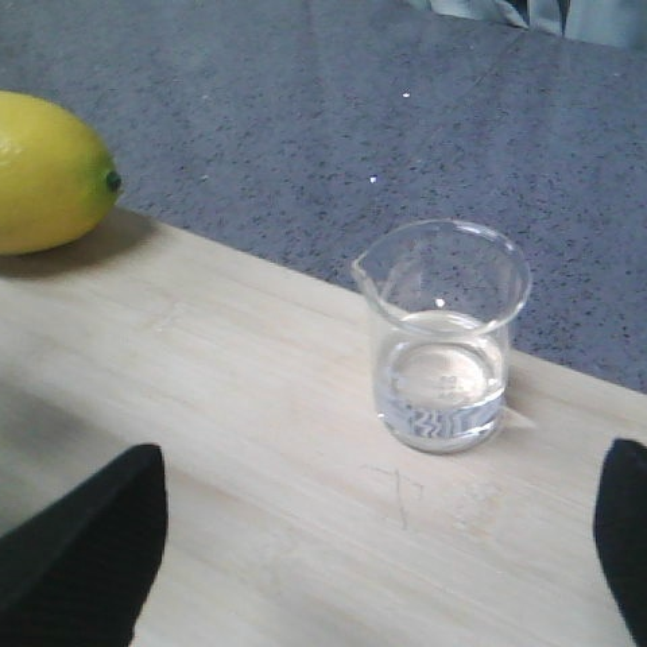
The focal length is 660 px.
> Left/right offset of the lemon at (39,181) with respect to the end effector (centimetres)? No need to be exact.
left: 13 centimetres
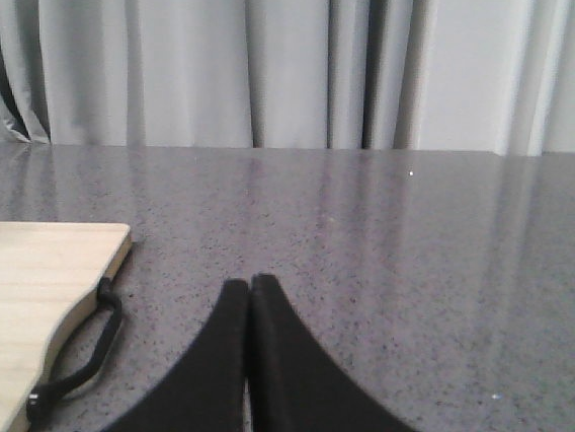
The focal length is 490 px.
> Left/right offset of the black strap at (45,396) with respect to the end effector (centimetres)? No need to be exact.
left: 9 centimetres
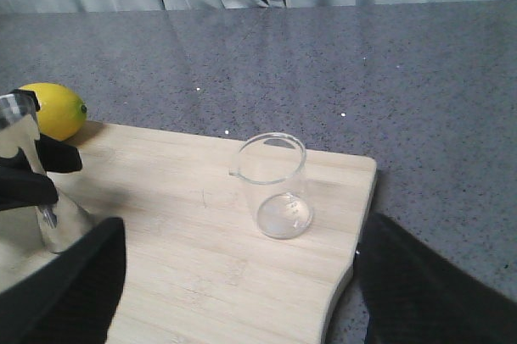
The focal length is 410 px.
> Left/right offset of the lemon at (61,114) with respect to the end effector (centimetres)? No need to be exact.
left: 18 centimetres
